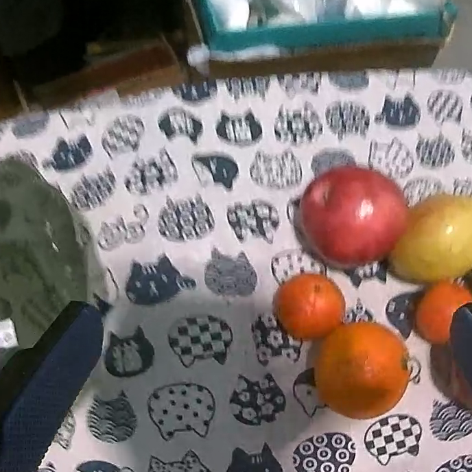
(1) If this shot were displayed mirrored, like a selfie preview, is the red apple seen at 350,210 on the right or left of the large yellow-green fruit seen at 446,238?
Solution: right
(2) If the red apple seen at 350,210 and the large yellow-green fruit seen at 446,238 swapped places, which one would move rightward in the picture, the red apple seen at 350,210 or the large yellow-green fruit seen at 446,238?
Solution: the red apple
